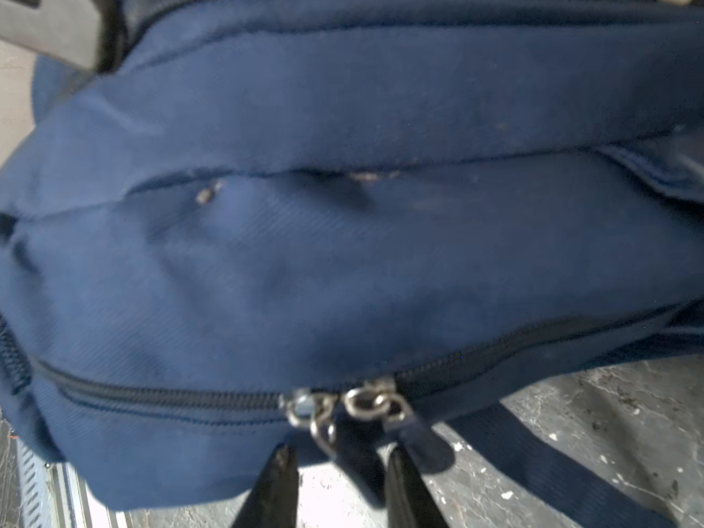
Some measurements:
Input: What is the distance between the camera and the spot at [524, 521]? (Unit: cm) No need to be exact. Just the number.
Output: 23
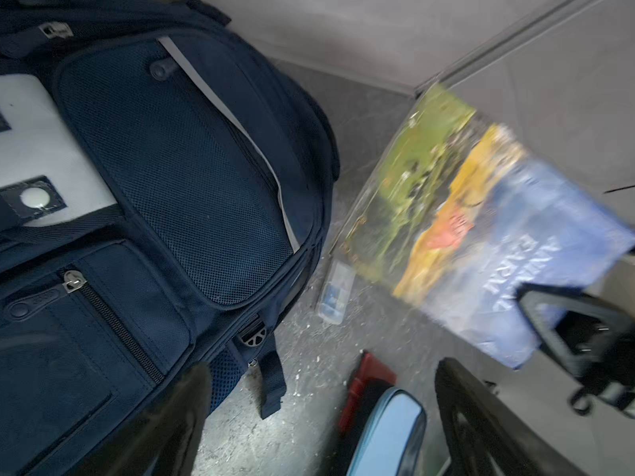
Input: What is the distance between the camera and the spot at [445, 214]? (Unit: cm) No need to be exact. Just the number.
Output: 21
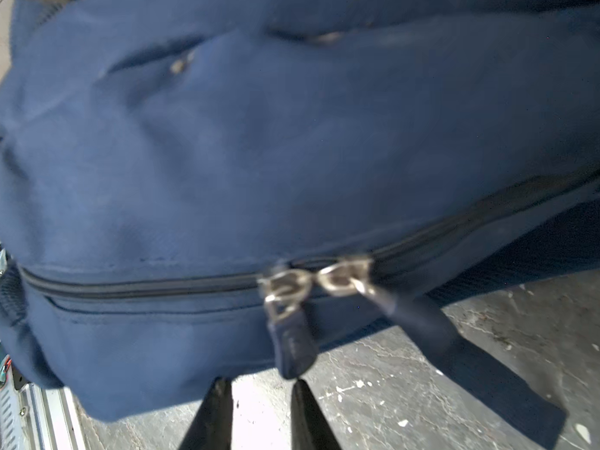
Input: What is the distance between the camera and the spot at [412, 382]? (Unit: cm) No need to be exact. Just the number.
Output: 24
